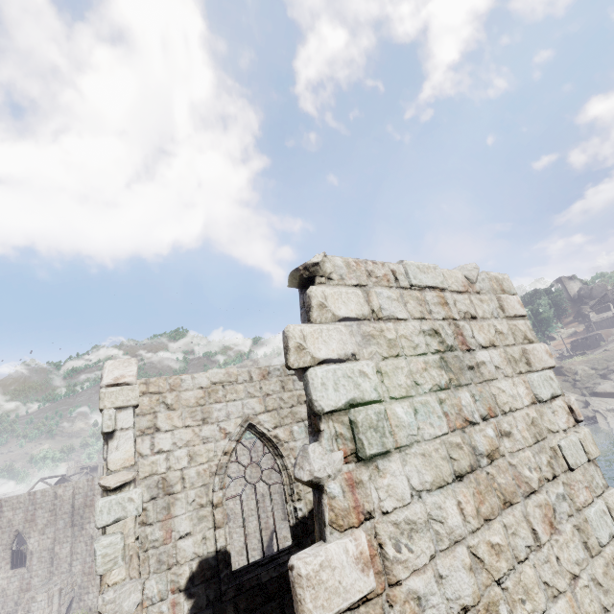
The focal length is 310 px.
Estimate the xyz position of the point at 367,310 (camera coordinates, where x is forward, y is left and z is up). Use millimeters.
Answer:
(3309, -657, -36)

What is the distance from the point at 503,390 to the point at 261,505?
29803 mm

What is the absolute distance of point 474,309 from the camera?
173 inches

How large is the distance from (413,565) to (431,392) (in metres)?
1.49

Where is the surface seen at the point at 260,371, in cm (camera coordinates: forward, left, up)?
(837, 127, -176)

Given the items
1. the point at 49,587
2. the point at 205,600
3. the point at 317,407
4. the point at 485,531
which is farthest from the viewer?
the point at 49,587

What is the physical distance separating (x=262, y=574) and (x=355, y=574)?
19.7 ft

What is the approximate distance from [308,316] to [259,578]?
670 cm

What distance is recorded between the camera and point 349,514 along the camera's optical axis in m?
2.32

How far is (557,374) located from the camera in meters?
46.7

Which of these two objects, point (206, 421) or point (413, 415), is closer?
point (413, 415)

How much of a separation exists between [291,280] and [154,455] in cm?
557

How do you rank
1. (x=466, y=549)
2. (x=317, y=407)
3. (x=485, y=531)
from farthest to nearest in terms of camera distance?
(x=485, y=531) > (x=466, y=549) > (x=317, y=407)

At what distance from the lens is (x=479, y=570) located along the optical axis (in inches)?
105

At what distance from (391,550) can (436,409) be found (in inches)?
53.5

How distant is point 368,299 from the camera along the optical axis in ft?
11.1

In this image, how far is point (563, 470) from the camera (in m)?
3.87

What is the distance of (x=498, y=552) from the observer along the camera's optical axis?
2.86 m

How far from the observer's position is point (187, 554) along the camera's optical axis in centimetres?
608

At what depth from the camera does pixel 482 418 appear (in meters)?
3.51

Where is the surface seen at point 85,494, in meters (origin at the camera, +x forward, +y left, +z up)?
(27.84, 20.06, -17.01)

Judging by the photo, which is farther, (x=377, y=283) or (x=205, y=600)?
(x=205, y=600)

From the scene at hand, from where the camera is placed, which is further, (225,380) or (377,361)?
(225,380)
